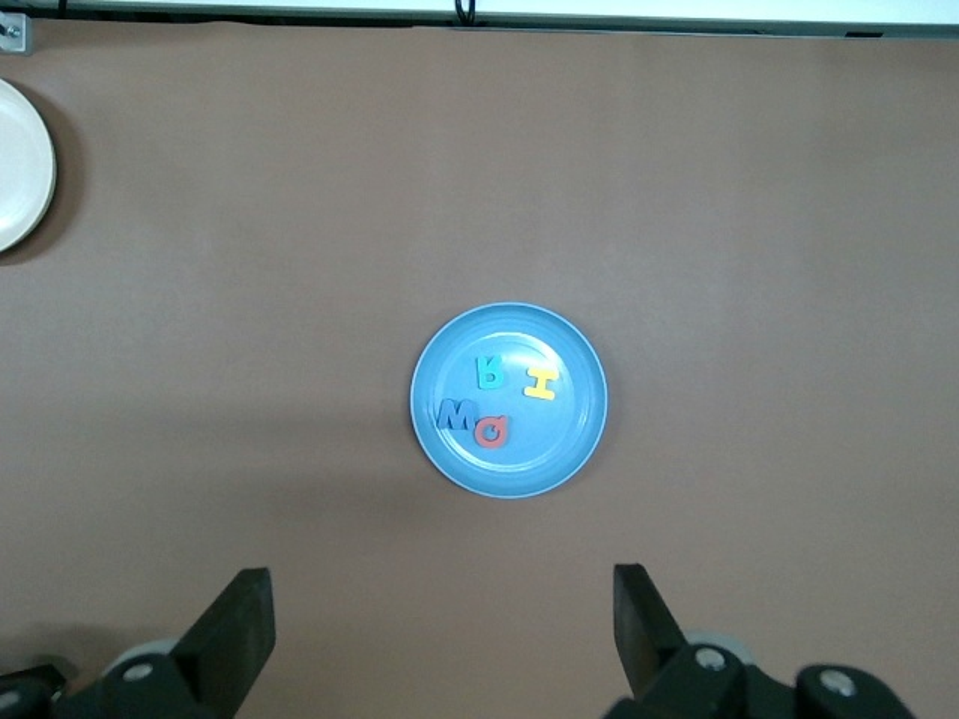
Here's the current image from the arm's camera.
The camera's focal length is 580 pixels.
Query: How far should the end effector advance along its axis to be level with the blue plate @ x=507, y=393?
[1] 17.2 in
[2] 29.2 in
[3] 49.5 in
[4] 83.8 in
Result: [1] 17.2 in
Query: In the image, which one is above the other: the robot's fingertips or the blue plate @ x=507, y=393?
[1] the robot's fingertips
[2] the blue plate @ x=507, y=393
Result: [2] the blue plate @ x=507, y=393
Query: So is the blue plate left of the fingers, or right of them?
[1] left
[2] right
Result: [2] right
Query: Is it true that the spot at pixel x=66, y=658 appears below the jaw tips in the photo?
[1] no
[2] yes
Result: [2] yes
